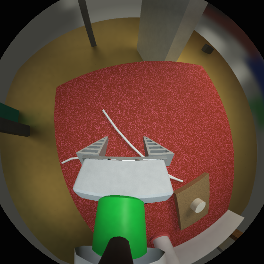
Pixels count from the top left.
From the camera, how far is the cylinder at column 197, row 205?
about 188 mm
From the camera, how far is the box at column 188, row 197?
about 223 mm
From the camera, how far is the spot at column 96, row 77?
about 297 mm
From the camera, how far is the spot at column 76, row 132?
about 266 mm
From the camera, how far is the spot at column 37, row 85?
about 1027 mm
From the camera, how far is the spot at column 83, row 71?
about 1070 mm
